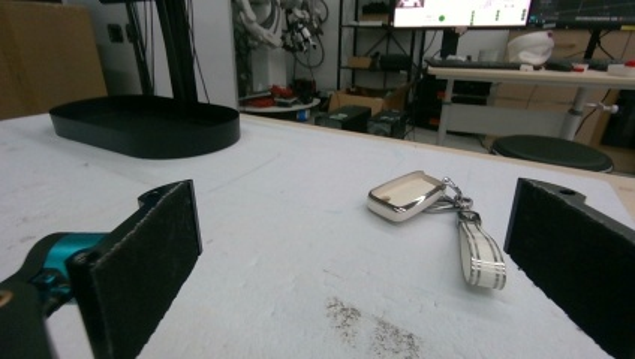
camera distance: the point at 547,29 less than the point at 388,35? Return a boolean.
True
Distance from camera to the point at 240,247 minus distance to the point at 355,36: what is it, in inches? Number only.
-115.6
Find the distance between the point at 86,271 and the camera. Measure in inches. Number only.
2.1
